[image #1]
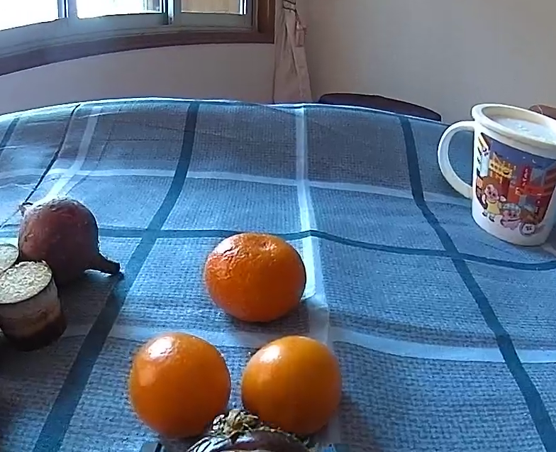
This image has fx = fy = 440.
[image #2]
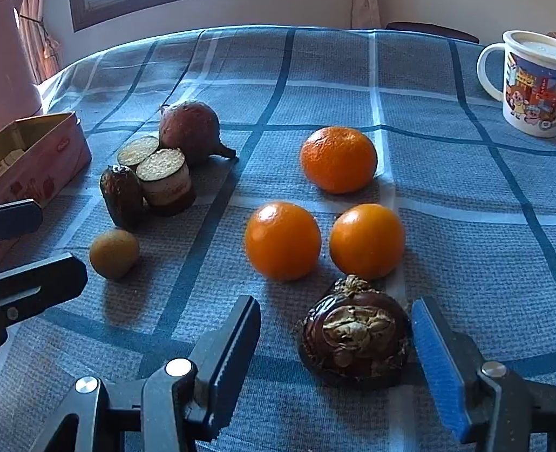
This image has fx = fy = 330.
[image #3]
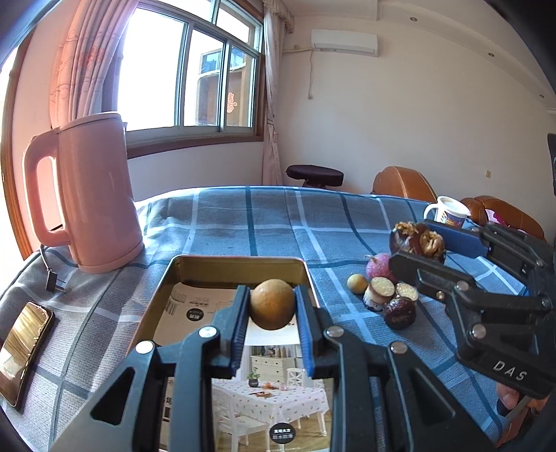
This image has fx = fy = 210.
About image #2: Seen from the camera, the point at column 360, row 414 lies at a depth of 0.4 ft.
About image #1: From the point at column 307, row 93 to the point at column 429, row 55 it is 2.4 ft.
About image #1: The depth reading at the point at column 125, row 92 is 5.1 ft.
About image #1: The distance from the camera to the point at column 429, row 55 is 7.2 ft.
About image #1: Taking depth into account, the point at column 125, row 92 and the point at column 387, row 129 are 4.6 ft apart.
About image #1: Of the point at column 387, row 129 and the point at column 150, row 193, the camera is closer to the point at column 150, row 193.
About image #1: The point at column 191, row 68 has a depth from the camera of 6.1 ft.
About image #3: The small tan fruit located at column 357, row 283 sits 0.8 ft from the camera.
